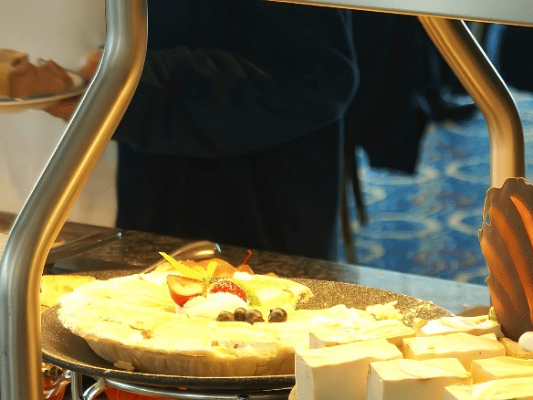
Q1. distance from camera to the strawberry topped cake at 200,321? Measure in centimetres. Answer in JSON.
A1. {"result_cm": 156.0}

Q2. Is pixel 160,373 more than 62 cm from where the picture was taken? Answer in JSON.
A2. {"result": true}

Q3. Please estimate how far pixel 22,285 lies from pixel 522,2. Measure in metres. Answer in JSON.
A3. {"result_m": 0.422}

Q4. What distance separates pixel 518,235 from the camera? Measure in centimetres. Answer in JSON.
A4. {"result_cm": 137.5}

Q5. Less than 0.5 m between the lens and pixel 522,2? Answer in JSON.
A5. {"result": false}

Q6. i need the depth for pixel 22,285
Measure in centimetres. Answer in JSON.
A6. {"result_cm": 134.3}

